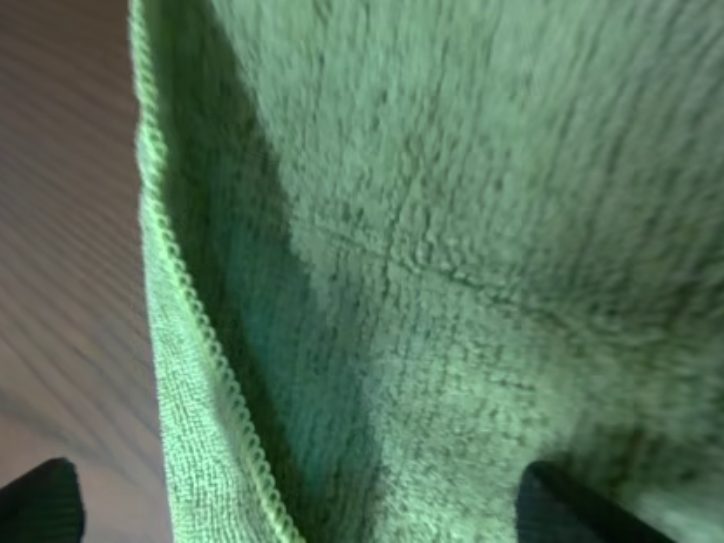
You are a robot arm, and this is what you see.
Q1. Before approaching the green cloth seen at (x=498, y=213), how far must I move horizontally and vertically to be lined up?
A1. 1.2 inches right and 1.8 inches up.

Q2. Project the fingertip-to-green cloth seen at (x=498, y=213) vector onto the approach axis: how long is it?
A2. 0.5 inches.

